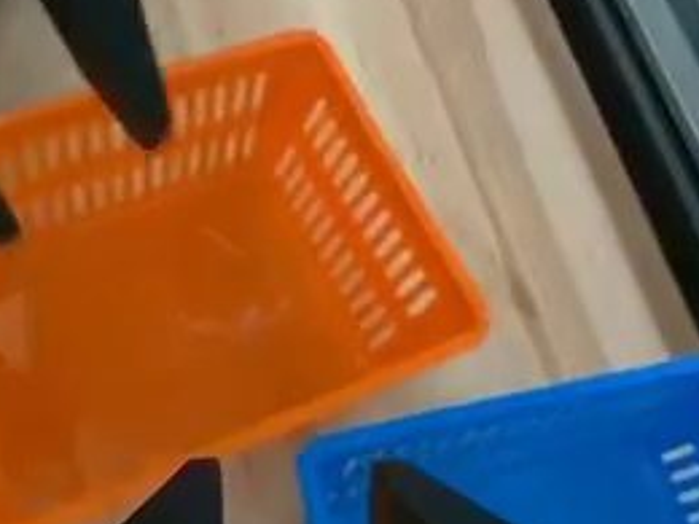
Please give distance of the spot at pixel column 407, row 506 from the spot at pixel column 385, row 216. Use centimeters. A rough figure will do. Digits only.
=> 19
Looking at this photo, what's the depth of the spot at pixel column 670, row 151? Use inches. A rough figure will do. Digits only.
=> 14
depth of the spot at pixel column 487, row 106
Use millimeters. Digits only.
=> 373
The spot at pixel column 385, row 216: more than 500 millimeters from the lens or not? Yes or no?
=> No.
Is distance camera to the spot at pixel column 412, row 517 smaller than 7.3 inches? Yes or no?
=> Yes.
